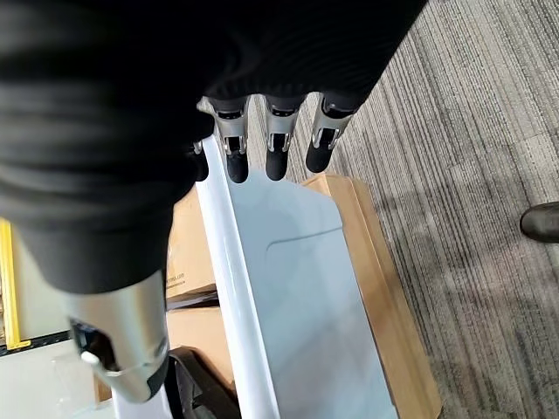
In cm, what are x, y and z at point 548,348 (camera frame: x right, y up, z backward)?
(44.0, -19.6, -42.1)

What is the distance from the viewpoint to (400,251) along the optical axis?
0.531 m

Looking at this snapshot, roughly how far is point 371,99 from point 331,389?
0.534 m

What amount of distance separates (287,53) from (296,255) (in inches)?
9.61

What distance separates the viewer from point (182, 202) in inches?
12.68

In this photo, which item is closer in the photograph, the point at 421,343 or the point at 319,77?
the point at 319,77

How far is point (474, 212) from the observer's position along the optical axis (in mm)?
476

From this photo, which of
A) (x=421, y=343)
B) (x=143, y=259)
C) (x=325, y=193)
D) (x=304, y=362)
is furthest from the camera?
(x=421, y=343)

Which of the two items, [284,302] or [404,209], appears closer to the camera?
[284,302]

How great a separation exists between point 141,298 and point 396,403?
17.81 inches

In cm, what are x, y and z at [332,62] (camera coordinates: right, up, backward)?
(1.7, 4.1, -7.0)

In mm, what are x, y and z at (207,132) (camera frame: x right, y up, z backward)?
(-14, 21, -65)

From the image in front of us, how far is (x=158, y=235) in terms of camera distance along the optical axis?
2.40 inches

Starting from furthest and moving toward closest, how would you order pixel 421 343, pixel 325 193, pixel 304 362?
pixel 421 343
pixel 325 193
pixel 304 362

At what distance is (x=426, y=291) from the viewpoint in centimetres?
50.8

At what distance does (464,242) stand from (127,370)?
55.8cm

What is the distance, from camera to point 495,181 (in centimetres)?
46.4

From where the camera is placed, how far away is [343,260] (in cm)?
39.1

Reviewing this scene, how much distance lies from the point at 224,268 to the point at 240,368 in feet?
0.226

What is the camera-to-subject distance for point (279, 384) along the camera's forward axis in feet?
0.687

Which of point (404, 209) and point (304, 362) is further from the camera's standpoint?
point (404, 209)

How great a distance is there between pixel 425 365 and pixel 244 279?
0.474 metres

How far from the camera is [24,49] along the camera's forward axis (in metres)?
0.038
